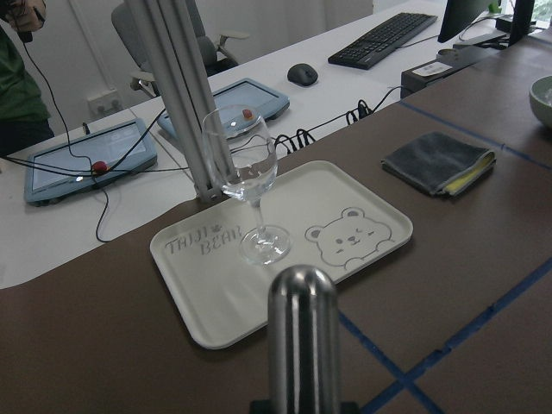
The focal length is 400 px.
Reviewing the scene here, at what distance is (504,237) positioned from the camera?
435 mm

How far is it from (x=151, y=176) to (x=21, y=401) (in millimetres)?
497

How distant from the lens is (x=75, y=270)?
51.1 centimetres

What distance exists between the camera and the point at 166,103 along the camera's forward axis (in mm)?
514

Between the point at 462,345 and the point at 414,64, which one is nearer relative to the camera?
the point at 462,345

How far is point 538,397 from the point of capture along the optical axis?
1.066ft

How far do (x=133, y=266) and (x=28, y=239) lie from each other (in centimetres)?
37.3

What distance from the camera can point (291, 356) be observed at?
4.04 inches

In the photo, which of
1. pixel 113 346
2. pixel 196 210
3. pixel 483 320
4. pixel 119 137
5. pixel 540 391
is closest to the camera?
pixel 540 391

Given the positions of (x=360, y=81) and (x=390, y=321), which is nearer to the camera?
(x=390, y=321)

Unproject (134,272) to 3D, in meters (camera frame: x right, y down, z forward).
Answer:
(-0.174, 0.078, 0.492)

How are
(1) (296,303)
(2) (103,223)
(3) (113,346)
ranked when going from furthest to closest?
1. (2) (103,223)
2. (3) (113,346)
3. (1) (296,303)

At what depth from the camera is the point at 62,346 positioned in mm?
433

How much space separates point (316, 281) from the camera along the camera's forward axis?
0.11 m

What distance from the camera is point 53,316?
0.46 meters

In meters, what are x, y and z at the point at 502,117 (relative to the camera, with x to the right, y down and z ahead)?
(0.337, -0.137, 0.597)

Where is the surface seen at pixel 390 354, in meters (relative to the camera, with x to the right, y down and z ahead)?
(0.105, 0.133, 0.369)

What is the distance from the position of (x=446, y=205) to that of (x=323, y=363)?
0.43 m

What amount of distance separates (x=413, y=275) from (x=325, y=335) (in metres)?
0.34

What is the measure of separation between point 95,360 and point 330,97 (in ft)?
2.41

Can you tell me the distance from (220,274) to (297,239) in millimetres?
100

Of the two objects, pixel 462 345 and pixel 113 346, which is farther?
pixel 113 346

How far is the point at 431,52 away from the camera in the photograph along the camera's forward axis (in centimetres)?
98.3
